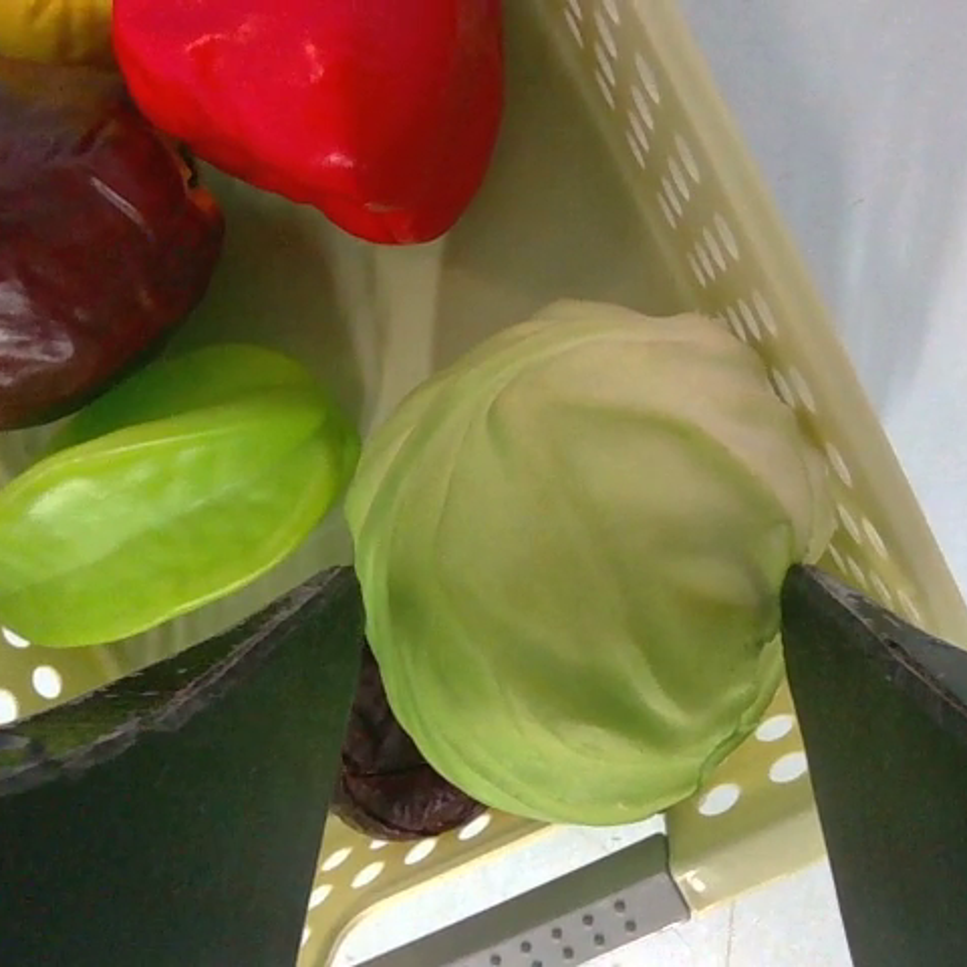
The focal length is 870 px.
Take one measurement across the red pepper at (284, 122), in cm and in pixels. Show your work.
True size ≈ 6.8 cm
Edges: (154, 122), (498, 122)
Size in pixels = 498 - 154 = 344 px
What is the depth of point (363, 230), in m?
0.205
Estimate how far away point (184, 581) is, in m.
0.195
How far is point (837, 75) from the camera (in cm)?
21.0
